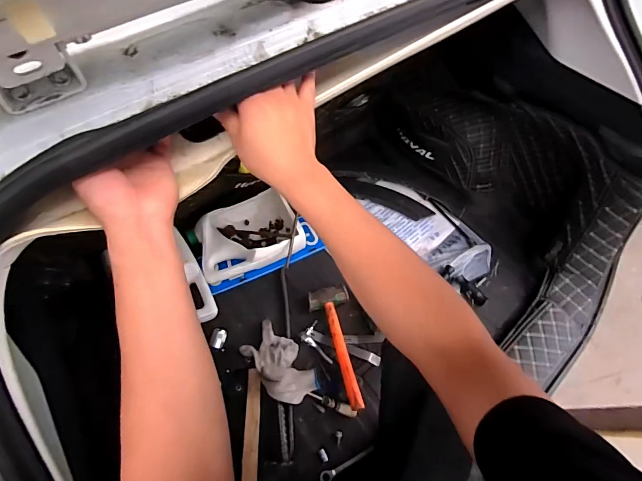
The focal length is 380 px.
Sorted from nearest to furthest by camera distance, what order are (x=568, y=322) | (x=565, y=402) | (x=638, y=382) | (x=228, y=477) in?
(x=228, y=477) → (x=568, y=322) → (x=638, y=382) → (x=565, y=402)

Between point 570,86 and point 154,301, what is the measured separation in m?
0.895

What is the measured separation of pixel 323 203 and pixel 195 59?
6.81 inches

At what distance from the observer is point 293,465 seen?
83.4cm

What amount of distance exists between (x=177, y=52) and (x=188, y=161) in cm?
11.1

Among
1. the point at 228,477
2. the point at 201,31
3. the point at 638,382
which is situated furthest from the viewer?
the point at 638,382

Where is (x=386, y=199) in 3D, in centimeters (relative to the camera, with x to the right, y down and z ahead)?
(20.9, -13.1, 119.7)

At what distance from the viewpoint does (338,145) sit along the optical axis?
129.3 centimetres

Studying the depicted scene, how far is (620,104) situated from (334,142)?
2.558ft

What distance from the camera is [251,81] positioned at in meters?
0.347

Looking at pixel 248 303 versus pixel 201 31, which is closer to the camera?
pixel 201 31

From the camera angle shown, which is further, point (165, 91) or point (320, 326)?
point (320, 326)

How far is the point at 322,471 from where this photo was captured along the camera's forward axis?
82.6 centimetres

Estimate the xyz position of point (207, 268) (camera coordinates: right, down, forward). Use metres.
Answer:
(-0.314, 0.078, 1.035)

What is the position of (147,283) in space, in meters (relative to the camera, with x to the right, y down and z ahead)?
(-0.148, 0.037, 0.322)

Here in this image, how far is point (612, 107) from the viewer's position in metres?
0.740

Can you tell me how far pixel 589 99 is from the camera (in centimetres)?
76.7

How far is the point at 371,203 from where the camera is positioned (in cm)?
121.0

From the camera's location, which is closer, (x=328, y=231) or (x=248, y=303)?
(x=328, y=231)

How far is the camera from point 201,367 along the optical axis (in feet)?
1.090

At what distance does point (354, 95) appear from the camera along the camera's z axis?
107.4 cm

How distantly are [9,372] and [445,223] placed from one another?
106.6cm

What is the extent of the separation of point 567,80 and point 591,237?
37.6 cm
